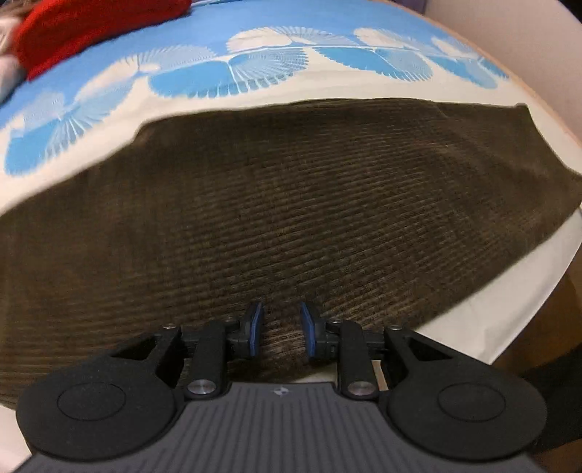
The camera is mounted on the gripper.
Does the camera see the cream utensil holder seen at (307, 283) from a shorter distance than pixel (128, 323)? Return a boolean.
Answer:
I don't see any cream utensil holder in this image.
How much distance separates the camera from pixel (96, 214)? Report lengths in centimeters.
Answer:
19.1 cm.
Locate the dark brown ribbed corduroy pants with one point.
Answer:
(291, 203)
